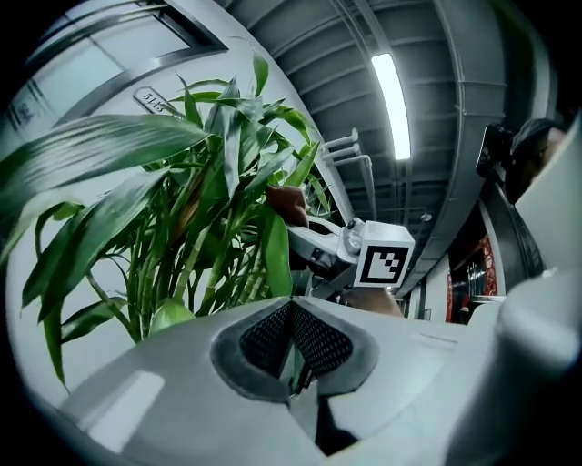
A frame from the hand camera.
Estimate the distance that separates the point at (x=166, y=254) and the point at (x=305, y=111). (in m) Reply in plain English.
The distance from the point at (x=166, y=254) to the point at (x=305, y=111) is 1.986 metres.
Estimate the camera's range to the point at (x=321, y=223). (in m) Reply in plain English.
Seen from the camera, the point at (x=321, y=223) lies at a depth of 0.229 metres.
Compare the point at (x=387, y=244) with the point at (x=387, y=154): which one is closer to the camera? Reply in plain English.
Out of the point at (x=387, y=244) and the point at (x=387, y=154), closest to the camera is the point at (x=387, y=244).
What's the range from the camera to the point at (x=245, y=187) (m)? Reply in plain English.
From the lens, the point at (x=245, y=187) is about 0.134 metres away.
